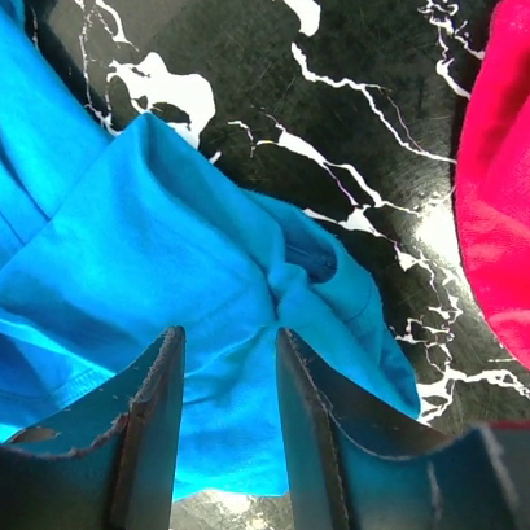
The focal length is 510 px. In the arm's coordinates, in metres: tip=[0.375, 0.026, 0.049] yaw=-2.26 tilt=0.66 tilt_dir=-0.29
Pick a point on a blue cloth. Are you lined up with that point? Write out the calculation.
Blue cloth: at (29, 244)
Spot straight below the gripper: (245, 320)
Error right in the image ≈ -0.089 m
Error up in the image ≈ 0.018 m
Image right, in the arm's axes = (cos(yaw), sin(yaw)) = (cos(-2.26), sin(-2.26)) = (-0.636, -0.772)
Image up, in the arm's axes = (-sin(yaw), cos(yaw)) = (0.772, -0.636)
Move = error right * image right + error up * image up = -0.089 * (-0.636, -0.772) + 0.018 * (0.772, -0.636) = (0.071, 0.057) m
Target = tip + move = (0.375, 0.026) + (0.071, 0.057) = (0.446, 0.083) m
Length of the move = sqrt(0.071^2 + 0.057^2) = 0.091 m
Lined up (within 0.02 m)? 0.091 >= 0.02, so no
